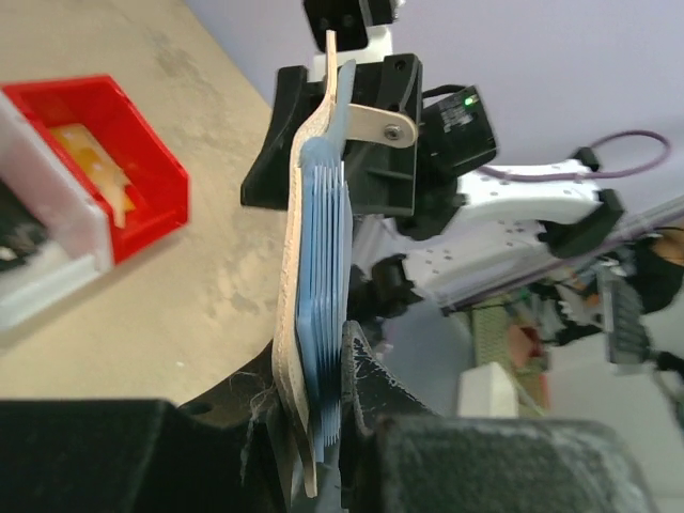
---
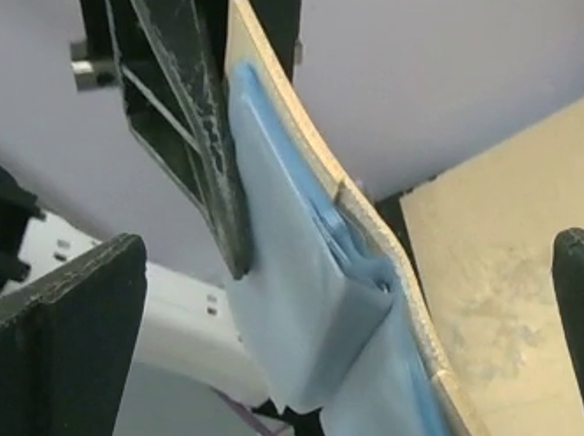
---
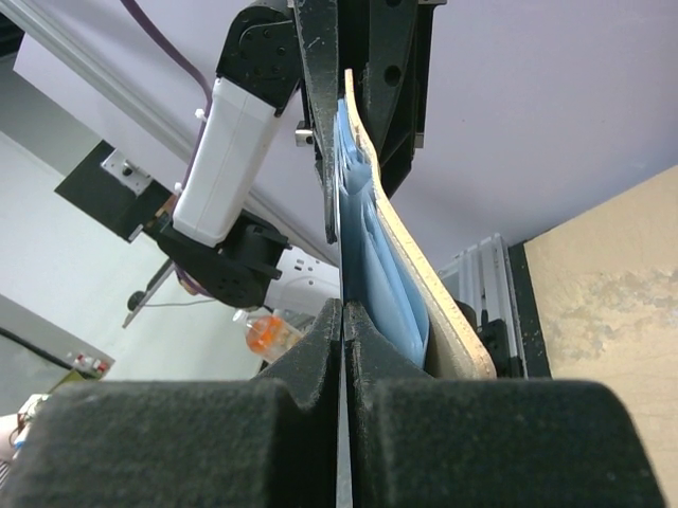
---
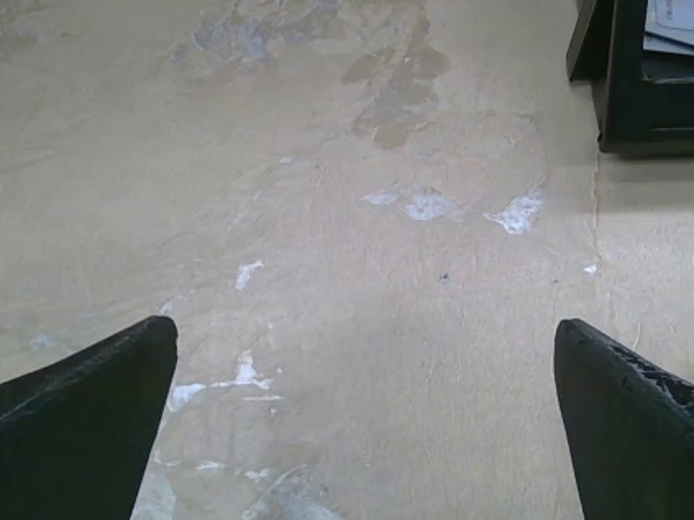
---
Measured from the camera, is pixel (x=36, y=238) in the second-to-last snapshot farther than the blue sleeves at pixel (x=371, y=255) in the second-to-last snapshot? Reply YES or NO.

YES

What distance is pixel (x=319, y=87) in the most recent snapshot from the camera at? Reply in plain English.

Approximately 27.9 cm.

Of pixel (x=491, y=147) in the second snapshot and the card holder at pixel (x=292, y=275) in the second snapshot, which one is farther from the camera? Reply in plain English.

Pixel (x=491, y=147) in the second snapshot.

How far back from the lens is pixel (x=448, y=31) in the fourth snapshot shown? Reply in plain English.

Looks like 28.7 cm.

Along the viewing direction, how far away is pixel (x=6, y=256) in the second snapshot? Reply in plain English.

It's about 41.1 cm away.

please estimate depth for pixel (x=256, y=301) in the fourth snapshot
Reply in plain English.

24.0 cm or so.

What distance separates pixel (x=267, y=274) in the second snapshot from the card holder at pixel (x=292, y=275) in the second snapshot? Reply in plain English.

About 1.8 cm, straight-line.

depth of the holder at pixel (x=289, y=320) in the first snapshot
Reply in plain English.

Approximately 9.6 cm.

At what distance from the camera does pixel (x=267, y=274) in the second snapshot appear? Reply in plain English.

Roughly 18.2 cm from the viewpoint.

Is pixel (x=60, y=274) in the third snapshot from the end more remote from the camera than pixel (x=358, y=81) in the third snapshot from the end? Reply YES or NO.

NO

